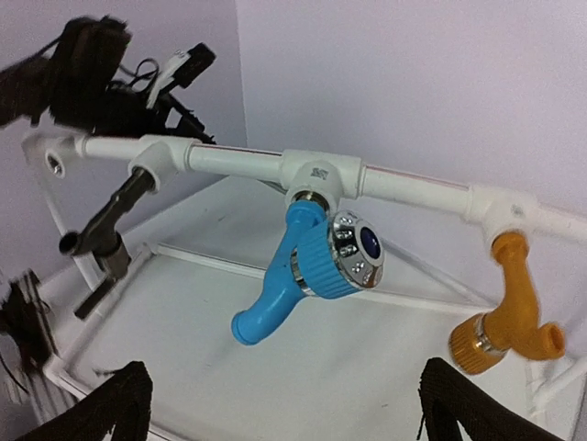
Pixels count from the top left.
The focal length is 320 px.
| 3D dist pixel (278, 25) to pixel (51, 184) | 0.609 meters |
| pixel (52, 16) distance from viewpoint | 0.423 meters |
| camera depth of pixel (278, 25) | 0.672 meters |
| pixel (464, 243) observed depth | 0.600 meters |
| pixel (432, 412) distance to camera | 0.083 meters |
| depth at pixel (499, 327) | 0.158 meters |
